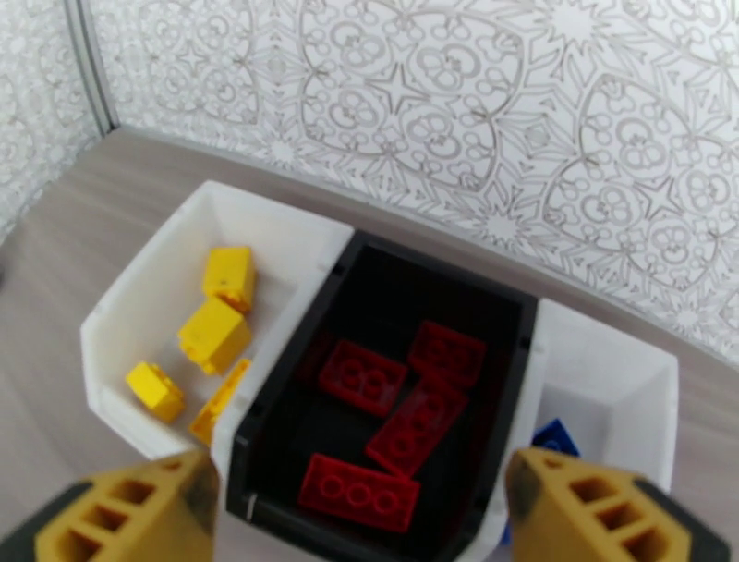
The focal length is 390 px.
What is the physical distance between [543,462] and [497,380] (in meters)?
0.126

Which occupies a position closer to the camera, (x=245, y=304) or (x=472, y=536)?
(x=472, y=536)

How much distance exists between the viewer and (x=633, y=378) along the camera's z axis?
214mm

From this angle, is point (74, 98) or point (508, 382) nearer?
point (508, 382)

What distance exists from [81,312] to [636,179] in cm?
49.3

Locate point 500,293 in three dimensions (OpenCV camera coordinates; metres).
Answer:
(0.078, 0.005, 0.213)

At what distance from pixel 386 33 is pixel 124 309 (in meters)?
0.277

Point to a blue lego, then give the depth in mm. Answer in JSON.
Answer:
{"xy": [554, 434], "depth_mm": 201}

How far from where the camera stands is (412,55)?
0.864ft

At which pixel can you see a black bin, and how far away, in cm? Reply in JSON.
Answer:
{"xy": [434, 264], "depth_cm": 22.3}

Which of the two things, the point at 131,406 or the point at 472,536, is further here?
the point at 131,406

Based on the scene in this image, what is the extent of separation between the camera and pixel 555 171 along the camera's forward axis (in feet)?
0.923

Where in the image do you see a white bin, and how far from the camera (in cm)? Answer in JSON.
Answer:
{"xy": [610, 370], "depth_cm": 21.8}

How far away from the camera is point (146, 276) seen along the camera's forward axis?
221 mm

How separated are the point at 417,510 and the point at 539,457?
0.157m

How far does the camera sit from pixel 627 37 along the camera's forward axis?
6.61 inches

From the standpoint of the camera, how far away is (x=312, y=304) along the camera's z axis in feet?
0.669

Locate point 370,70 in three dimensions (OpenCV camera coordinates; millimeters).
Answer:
(5, -180, 289)

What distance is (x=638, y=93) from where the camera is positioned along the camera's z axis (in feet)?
0.637

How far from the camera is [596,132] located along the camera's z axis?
0.780ft
